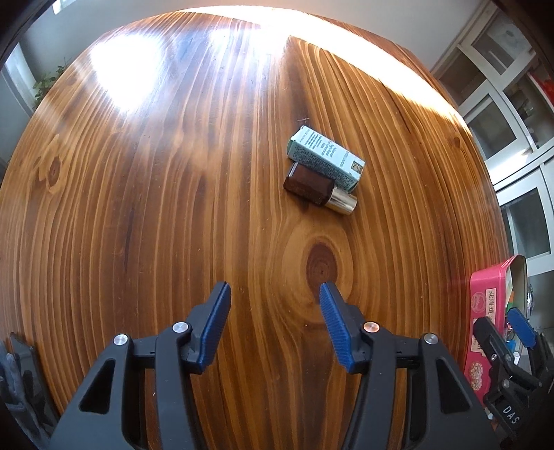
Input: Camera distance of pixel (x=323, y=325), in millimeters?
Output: 149 mm
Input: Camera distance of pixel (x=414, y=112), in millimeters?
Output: 249 mm
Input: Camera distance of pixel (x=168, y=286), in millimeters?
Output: 139 mm
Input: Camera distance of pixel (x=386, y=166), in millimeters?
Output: 200 mm
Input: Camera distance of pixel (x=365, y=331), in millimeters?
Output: 72 mm
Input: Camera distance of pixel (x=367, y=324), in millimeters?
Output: 76 mm
